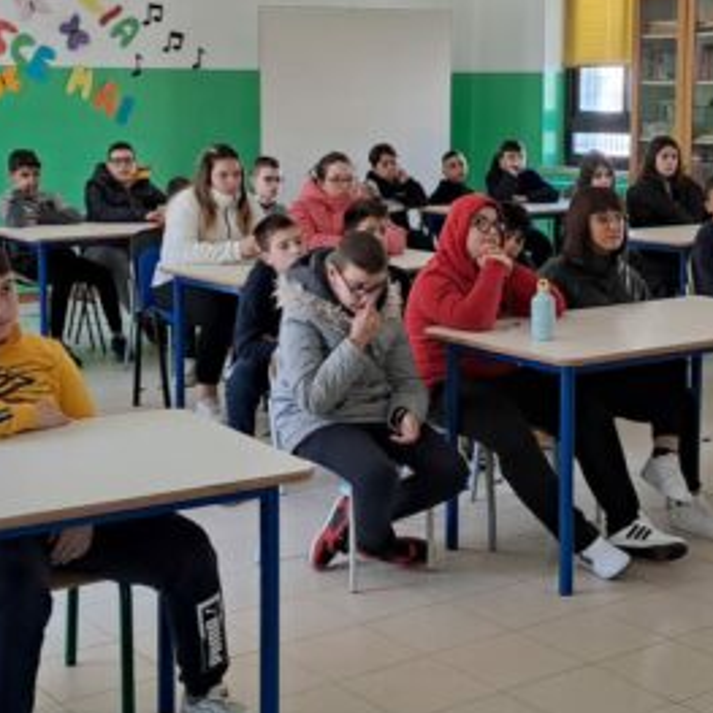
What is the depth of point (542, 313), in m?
4.305
